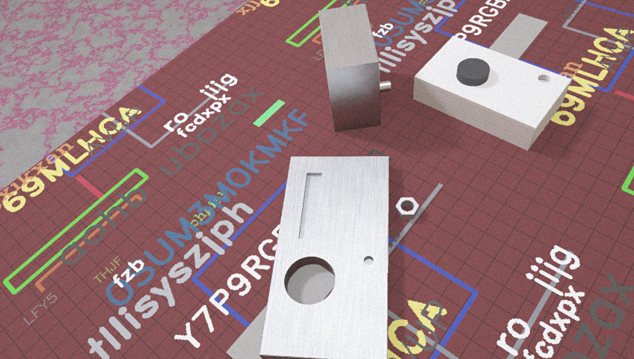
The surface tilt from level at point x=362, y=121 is 90°.
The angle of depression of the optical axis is 53°.
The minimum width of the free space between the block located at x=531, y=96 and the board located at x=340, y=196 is 3.2 in.
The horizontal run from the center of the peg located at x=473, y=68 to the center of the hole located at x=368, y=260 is 7.9 in.
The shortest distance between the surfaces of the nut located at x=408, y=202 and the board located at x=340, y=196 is 0.2 in.
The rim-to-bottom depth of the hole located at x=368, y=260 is 0.2 in.
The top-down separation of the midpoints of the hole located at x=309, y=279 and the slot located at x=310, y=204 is 2.6 in.
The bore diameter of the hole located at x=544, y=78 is 0.4 in.
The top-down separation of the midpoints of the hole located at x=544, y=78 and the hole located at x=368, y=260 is 9.0 in.
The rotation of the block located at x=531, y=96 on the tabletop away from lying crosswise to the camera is 40°.
